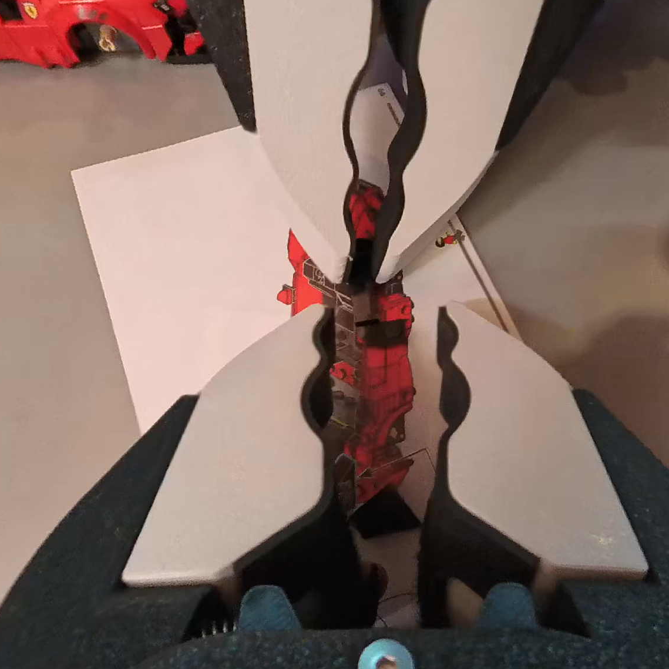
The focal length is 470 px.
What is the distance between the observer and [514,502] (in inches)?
2.70

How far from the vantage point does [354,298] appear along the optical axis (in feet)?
0.540

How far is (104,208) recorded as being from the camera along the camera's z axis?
184 millimetres

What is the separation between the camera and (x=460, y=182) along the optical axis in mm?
128

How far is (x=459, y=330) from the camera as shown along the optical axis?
110mm

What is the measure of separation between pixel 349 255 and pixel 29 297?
0.112 metres

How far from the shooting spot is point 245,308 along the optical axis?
16.7 cm

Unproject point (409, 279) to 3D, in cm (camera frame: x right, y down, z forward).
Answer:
(2.8, -2.0, 16.7)

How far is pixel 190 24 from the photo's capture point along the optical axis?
19.7 centimetres

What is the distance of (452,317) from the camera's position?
0.115 metres

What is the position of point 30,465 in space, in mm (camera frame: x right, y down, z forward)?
(-90, 40, 155)

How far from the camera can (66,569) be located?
68mm

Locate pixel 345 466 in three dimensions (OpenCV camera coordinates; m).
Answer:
(0.005, 0.041, 0.147)
